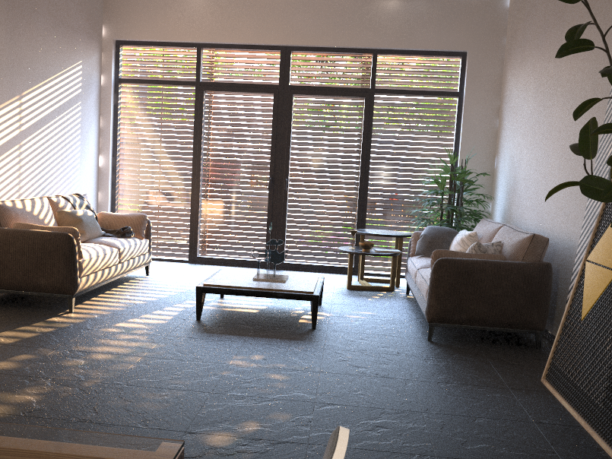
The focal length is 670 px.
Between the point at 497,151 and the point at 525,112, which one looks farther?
the point at 497,151

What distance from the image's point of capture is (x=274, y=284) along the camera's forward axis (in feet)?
19.3

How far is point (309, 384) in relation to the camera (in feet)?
13.5

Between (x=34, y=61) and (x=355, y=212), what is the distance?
428 centimetres

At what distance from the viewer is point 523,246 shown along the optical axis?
5.47 m

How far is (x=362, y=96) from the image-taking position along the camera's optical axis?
343 inches

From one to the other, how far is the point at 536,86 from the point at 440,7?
2162 mm

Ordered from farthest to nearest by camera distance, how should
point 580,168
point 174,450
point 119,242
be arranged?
point 119,242, point 580,168, point 174,450

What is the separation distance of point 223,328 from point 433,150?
447 cm

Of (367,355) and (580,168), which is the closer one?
(367,355)

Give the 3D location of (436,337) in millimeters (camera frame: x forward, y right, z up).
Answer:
(5598, 1072, -896)

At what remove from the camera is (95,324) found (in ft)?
17.4

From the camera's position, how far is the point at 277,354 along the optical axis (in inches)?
188

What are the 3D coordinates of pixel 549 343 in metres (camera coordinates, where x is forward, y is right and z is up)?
(5.65, 2.01, -0.95)

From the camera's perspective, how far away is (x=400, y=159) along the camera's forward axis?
8.82 meters

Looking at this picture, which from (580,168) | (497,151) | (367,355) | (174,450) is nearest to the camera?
(174,450)

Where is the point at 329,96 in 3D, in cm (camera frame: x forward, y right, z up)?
(882, 30, 172)

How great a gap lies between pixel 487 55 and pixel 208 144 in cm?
371

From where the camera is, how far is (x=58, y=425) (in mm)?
3209

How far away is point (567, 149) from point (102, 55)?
5.97 metres

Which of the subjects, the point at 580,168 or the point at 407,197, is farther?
the point at 407,197

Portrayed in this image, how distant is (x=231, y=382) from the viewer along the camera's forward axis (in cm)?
406

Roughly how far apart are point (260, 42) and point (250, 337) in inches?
186
